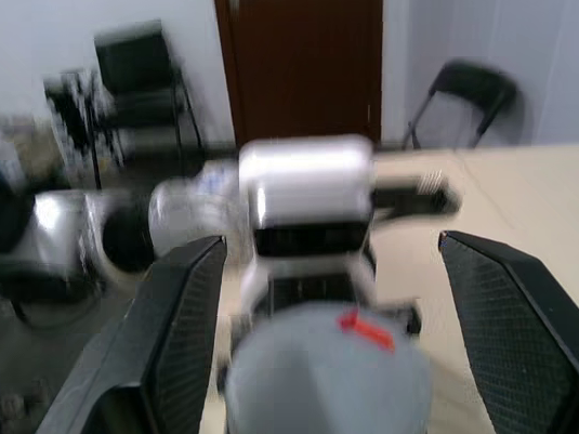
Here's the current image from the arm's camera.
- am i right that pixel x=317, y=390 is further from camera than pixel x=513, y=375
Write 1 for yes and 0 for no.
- 1
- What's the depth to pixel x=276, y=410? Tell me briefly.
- Approximately 9.4 centimeters.
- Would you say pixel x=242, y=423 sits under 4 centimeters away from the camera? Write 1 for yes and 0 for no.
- 0
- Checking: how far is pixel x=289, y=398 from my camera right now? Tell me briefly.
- 9.6 centimeters, roughly.
